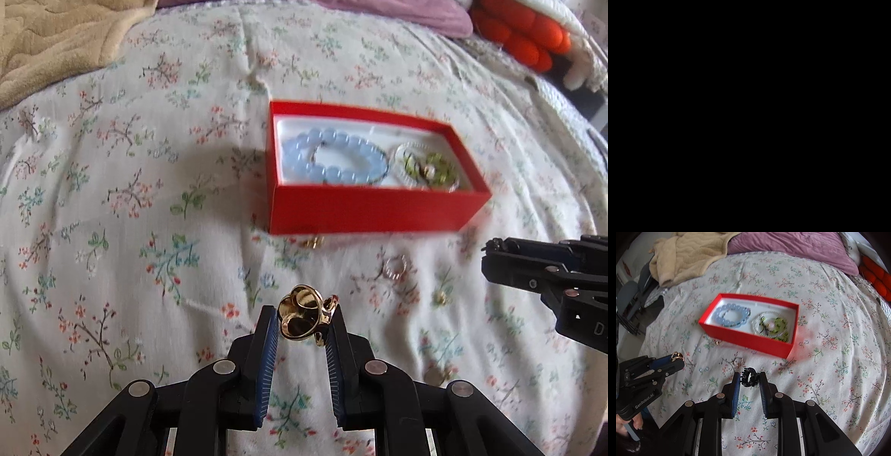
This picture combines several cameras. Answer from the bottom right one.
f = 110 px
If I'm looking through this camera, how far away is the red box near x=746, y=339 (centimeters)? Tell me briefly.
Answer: The red box near x=746, y=339 appears at a camera distance of 17.9 centimeters.
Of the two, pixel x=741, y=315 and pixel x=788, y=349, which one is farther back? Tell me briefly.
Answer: From the camera's viewpoint, the farther of pixel x=741, y=315 and pixel x=788, y=349 is pixel x=741, y=315.
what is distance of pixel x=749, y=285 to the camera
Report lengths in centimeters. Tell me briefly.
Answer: Relative to the camera, pixel x=749, y=285 sits at a depth of 29.2 centimeters.
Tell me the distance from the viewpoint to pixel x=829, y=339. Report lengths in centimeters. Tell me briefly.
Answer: Pixel x=829, y=339 appears at a camera distance of 18.7 centimeters.
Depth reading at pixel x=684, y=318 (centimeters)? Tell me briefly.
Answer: In this image, the depth of pixel x=684, y=318 is roughly 27.9 centimeters.
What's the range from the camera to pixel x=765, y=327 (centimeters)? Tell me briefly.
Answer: The z-distance from the camera to pixel x=765, y=327 is 18.4 centimeters.
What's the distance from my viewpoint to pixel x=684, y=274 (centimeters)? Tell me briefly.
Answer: Seen from the camera, pixel x=684, y=274 lies at a depth of 37.9 centimeters.
